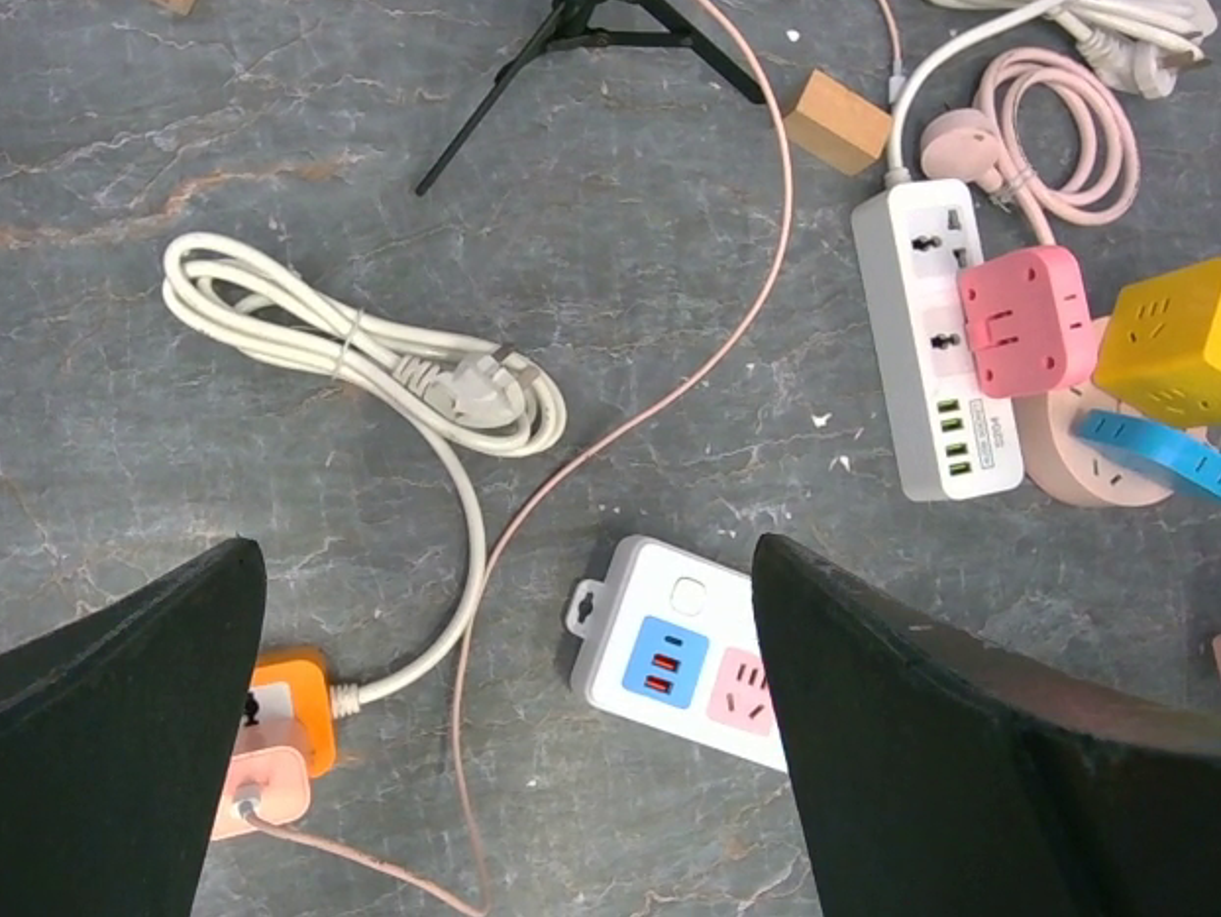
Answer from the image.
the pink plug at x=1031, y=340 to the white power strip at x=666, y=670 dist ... 221 millimetres
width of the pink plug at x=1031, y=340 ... 53 millimetres
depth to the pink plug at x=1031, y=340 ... 378 millimetres
